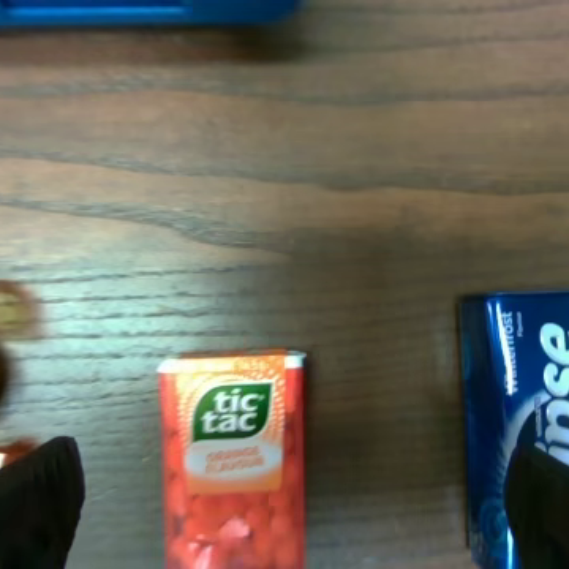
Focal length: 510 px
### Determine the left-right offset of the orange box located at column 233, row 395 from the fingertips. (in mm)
15 millimetres left

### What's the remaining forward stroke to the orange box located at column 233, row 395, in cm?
Roughly 3.2 centimetres

